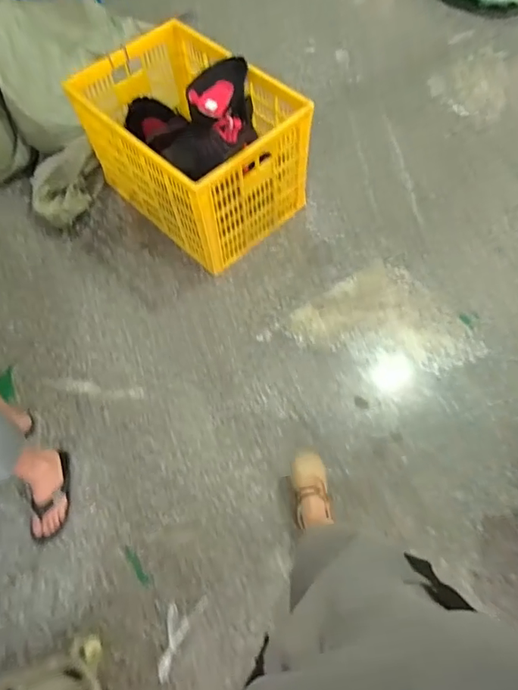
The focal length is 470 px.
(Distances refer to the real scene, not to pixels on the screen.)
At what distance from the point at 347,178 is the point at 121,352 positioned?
3.495 ft

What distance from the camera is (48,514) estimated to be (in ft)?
4.160

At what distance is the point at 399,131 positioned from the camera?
198.4cm

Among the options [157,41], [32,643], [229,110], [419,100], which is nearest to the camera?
[32,643]

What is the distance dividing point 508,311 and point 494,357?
0.195 metres

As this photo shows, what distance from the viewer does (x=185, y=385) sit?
1.449m

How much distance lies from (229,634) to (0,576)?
0.615 metres

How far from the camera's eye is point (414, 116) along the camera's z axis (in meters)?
2.037

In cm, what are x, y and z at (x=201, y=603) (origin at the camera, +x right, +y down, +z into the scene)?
(-14.2, 64.2, 117.6)

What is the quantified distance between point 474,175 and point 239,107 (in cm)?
96.1

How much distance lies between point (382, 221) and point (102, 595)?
1481 millimetres

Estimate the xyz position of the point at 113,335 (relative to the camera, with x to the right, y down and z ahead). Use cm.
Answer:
(-47.3, -3.1, 153.6)

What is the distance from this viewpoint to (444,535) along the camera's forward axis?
1.221m

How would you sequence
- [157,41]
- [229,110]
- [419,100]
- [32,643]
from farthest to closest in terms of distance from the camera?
[419,100], [157,41], [229,110], [32,643]

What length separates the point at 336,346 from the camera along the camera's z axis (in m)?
1.488

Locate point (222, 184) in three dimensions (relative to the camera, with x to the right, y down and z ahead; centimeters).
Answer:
(-10.4, -45.8, 134.7)

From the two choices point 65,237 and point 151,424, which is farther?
point 65,237

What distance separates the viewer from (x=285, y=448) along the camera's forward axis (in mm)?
1356

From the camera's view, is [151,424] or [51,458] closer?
[51,458]

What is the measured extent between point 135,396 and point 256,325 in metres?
0.438

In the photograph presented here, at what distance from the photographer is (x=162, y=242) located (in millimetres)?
1714

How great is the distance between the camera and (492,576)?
116.1 cm

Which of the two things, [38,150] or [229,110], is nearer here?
[229,110]
